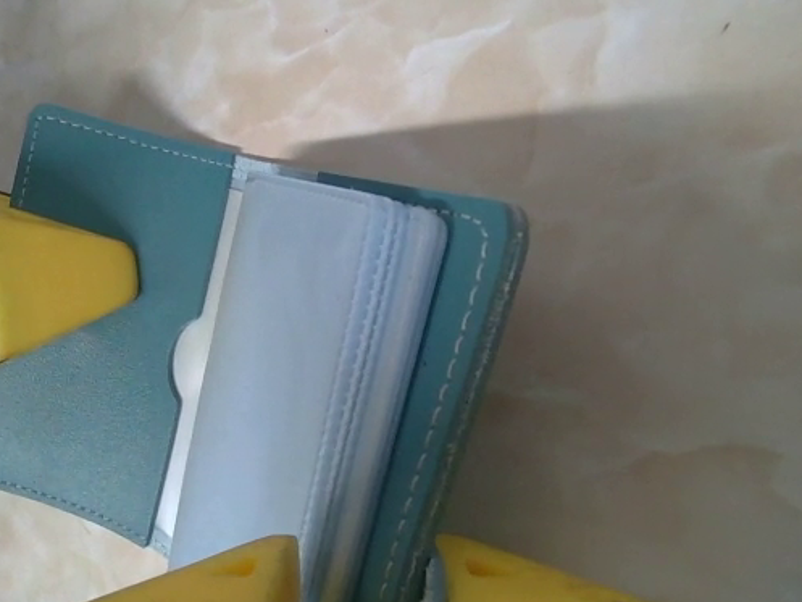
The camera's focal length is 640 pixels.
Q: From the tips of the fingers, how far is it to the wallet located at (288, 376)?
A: 33 mm
